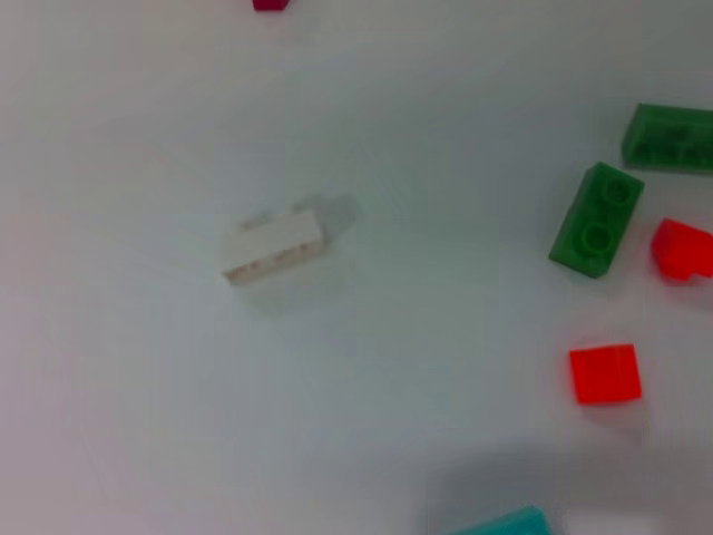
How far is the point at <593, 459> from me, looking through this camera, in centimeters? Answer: Close to 20.2 cm.
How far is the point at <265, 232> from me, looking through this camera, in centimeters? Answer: Close to 20.1 cm.
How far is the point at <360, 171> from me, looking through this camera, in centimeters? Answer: Close to 21.5 cm.
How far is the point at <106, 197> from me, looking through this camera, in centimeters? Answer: Close to 21.0 cm.
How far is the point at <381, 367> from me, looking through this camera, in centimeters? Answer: Close to 20.4 cm.
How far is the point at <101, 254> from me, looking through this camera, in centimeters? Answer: Close to 20.7 cm.
